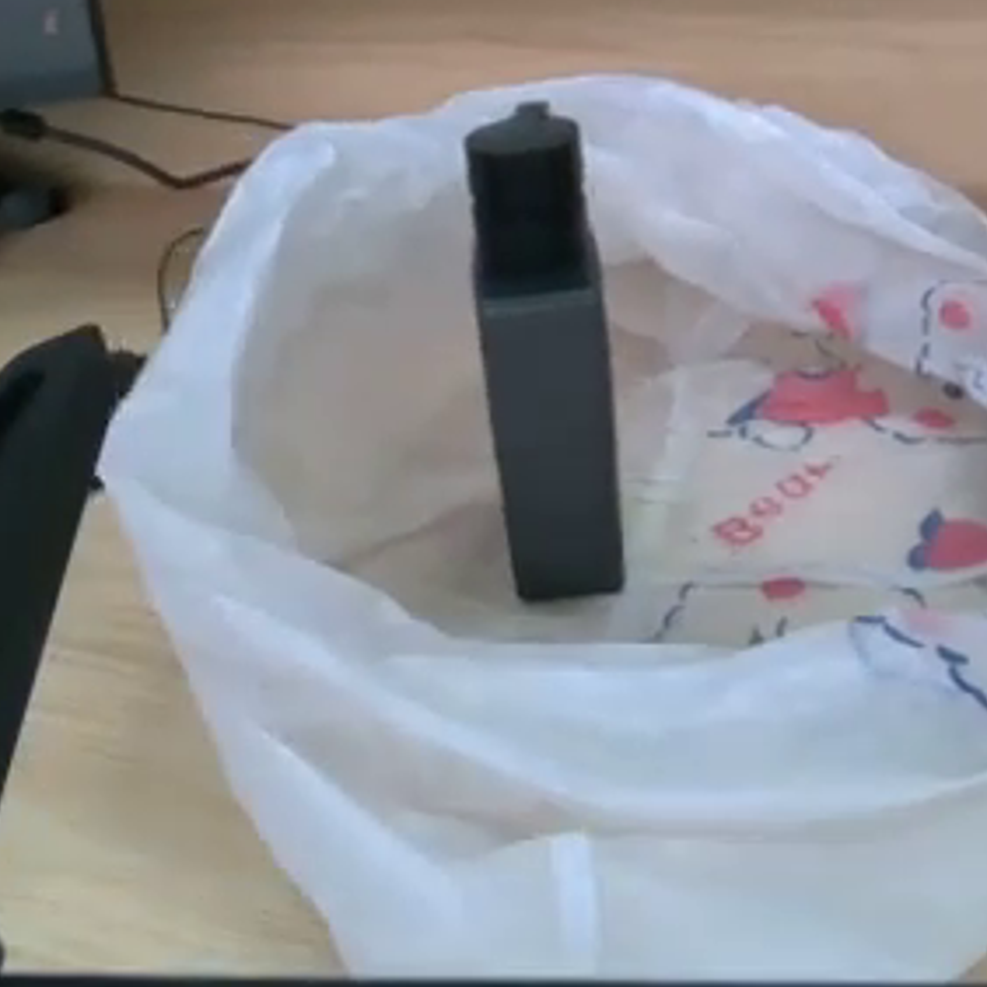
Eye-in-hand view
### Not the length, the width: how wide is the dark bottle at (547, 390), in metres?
Maybe 0.034 metres.

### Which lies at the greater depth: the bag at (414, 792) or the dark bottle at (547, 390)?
The dark bottle, by depth.

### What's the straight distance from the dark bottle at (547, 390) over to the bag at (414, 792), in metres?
Approximately 0.114 metres.

